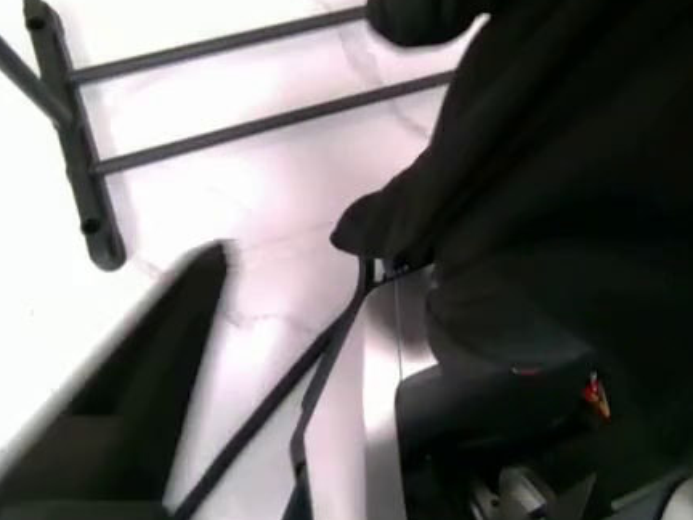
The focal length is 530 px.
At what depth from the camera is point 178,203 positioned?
0.725 m

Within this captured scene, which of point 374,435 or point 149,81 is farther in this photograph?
point 149,81

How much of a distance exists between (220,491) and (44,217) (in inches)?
16.60

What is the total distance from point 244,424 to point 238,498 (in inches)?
3.52

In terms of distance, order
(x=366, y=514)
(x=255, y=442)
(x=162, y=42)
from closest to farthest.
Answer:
(x=366, y=514), (x=255, y=442), (x=162, y=42)

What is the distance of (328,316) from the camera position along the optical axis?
0.711m

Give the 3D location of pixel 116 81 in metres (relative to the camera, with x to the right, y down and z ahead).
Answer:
(-0.323, -0.253, 0.755)

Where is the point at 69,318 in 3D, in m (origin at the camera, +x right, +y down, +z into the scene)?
(-0.350, 0.075, 0.679)

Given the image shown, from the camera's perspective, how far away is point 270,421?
0.676 metres

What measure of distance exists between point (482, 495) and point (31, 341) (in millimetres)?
568

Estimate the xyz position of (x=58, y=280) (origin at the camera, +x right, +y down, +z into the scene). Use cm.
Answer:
(-36.8, 2.6, 68.8)

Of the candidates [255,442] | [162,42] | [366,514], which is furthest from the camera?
[162,42]

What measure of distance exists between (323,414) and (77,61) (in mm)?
625

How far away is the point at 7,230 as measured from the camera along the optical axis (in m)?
0.694

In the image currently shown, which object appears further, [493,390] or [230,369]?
[230,369]

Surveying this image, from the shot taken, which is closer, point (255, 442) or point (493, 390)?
point (493, 390)

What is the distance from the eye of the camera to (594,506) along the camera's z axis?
26.0 centimetres

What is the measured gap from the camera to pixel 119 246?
694 millimetres

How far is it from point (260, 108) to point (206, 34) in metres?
0.141

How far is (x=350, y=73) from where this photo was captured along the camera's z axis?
0.796m

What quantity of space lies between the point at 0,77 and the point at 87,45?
12.1 centimetres

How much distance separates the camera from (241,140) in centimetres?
75.4

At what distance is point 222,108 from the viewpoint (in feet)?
2.496
